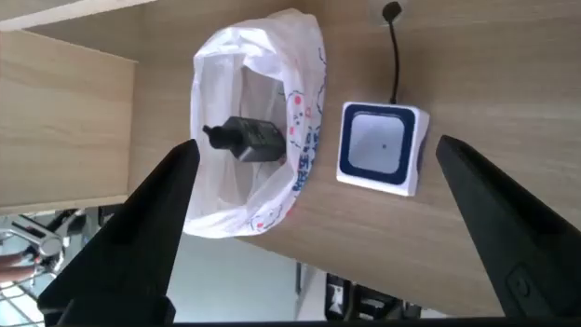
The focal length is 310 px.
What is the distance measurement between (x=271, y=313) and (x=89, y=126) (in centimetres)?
111.4

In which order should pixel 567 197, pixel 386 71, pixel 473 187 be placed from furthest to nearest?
1. pixel 386 71
2. pixel 567 197
3. pixel 473 187

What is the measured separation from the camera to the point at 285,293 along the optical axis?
4.451ft

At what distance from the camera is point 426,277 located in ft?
1.23

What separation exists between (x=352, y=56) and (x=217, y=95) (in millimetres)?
219

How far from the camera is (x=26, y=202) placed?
591 mm

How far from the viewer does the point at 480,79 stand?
0.35m

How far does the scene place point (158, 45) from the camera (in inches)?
26.39

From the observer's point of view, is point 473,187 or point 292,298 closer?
point 473,187

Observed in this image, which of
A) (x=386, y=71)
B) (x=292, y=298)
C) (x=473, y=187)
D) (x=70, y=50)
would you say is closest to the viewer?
(x=473, y=187)

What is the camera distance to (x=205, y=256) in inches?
63.39

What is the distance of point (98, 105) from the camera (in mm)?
664

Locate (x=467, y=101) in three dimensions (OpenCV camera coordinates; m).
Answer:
(0.210, -0.074, 0.356)

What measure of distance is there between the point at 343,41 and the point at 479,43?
17.5 centimetres

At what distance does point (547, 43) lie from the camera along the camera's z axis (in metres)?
0.32

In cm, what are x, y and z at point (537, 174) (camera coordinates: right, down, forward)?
(26.4, 1.2, 32.0)

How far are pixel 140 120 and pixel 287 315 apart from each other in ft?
3.48

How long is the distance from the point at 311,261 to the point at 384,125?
0.23 meters

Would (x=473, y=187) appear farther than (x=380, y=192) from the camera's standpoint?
No

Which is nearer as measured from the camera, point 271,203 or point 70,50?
point 271,203

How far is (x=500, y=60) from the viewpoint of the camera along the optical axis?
0.34 metres

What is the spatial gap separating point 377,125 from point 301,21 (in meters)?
0.21

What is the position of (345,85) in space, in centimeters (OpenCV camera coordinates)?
(8.1, -11.3, 44.0)
